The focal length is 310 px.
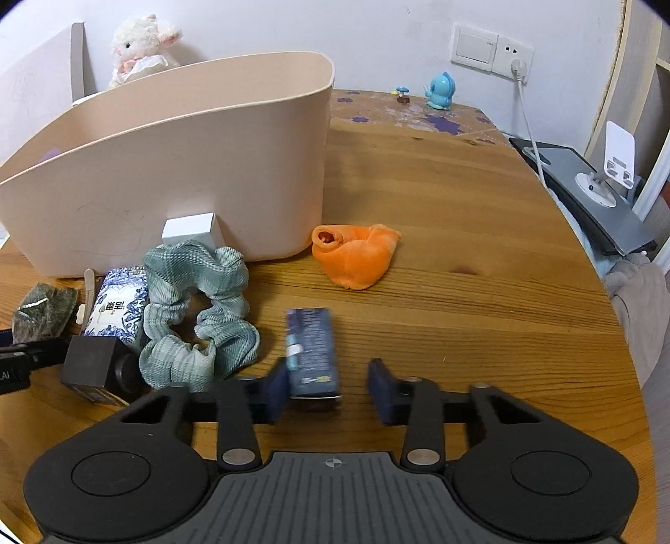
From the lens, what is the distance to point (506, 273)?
22.6cm

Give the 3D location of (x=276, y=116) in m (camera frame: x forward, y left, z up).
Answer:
(0.129, 0.027, 0.084)

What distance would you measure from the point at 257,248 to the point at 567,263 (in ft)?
0.90

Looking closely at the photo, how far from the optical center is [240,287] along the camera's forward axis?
0.17m

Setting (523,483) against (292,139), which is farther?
(292,139)

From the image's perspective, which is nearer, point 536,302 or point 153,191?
point 153,191

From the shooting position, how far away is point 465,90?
49.3cm

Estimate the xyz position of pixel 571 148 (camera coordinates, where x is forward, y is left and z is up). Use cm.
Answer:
(51.7, -56.1, 34.4)

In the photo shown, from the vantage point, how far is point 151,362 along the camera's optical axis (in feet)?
0.51

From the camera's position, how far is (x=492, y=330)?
0.633 ft

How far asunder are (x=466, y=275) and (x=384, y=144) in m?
0.22

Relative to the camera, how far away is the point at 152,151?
12.7 centimetres

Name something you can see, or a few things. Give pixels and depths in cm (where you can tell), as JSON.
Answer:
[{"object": "plush toy", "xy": [143, 46]}, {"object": "white holder", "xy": [619, 150]}, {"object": "orange cloth", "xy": [356, 255], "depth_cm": 20.3}, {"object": "blue figurine", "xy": [440, 90], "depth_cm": 44.2}, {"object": "green plaid scrunchie", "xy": [197, 318]}, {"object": "dark blue small box", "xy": [312, 352], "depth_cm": 14.6}]

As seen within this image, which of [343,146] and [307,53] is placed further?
[343,146]

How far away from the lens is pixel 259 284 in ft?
0.70

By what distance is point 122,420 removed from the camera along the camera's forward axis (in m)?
0.07

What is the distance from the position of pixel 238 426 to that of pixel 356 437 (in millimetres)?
99

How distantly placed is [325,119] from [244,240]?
91 mm
